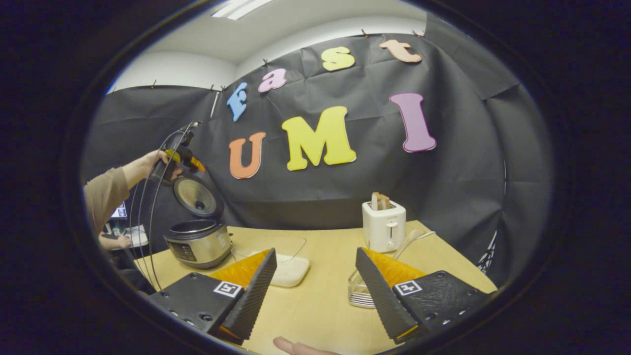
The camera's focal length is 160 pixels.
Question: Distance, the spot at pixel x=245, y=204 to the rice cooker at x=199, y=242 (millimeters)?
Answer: roughly 553 mm

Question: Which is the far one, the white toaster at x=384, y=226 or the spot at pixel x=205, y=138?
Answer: My answer is the spot at pixel x=205, y=138.

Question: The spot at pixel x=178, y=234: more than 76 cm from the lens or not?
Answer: no

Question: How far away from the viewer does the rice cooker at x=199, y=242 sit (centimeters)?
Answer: Maybe 39.0 cm.

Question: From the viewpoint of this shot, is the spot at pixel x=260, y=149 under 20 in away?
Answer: no

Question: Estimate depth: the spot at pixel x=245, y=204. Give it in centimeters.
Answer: Roughly 93.2 cm.

